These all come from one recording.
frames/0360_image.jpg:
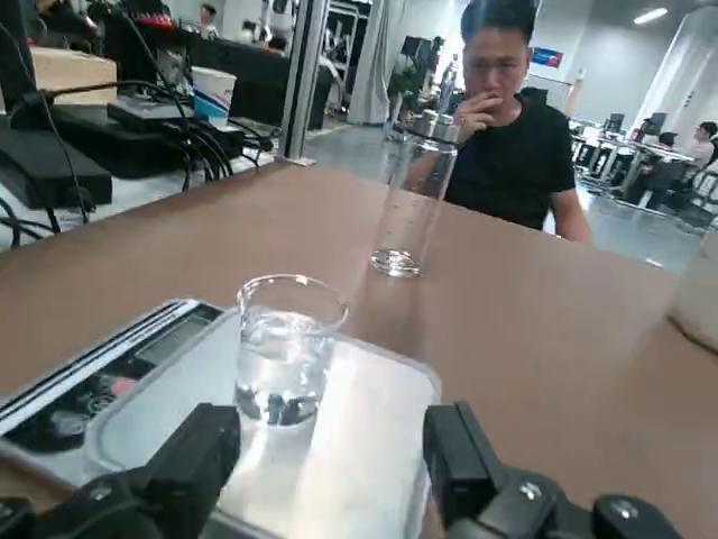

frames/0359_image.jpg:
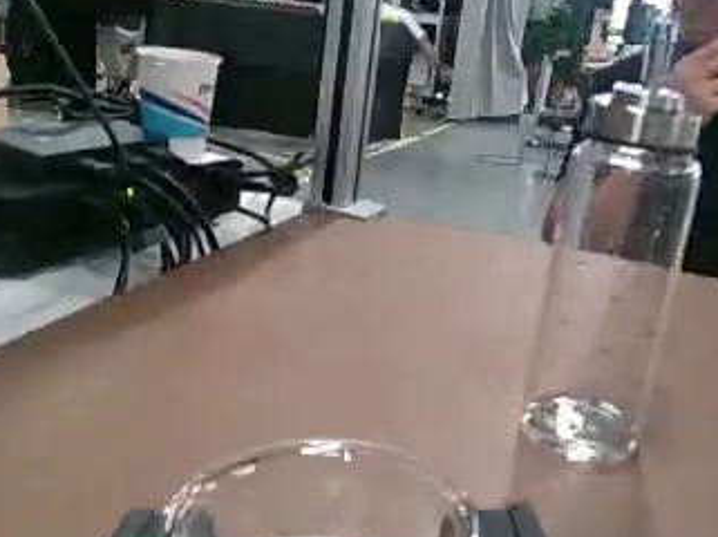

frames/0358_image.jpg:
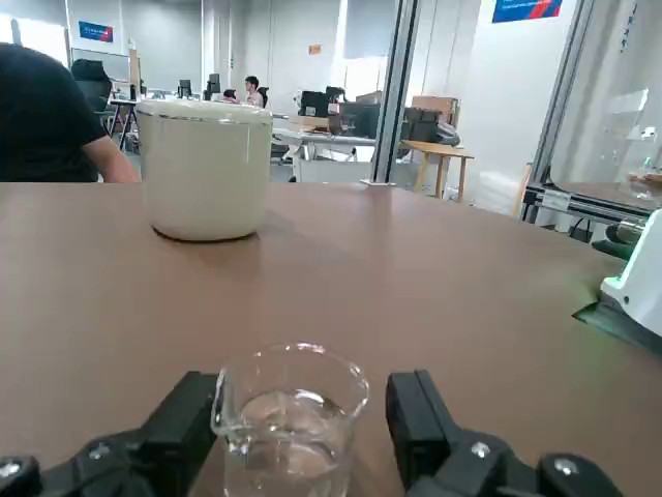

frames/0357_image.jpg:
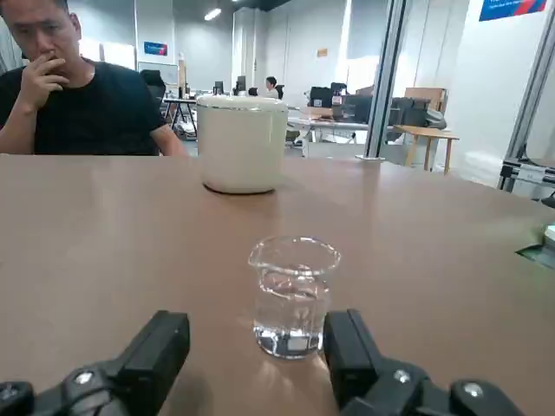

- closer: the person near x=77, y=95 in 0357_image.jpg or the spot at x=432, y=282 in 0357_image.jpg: the spot at x=432, y=282 in 0357_image.jpg
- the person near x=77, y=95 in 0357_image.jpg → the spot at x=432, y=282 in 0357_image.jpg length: 117.5 centimetres
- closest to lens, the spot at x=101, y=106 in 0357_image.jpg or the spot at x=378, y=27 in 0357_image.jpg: the spot at x=101, y=106 in 0357_image.jpg
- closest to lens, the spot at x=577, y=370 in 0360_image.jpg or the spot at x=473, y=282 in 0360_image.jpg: the spot at x=577, y=370 in 0360_image.jpg
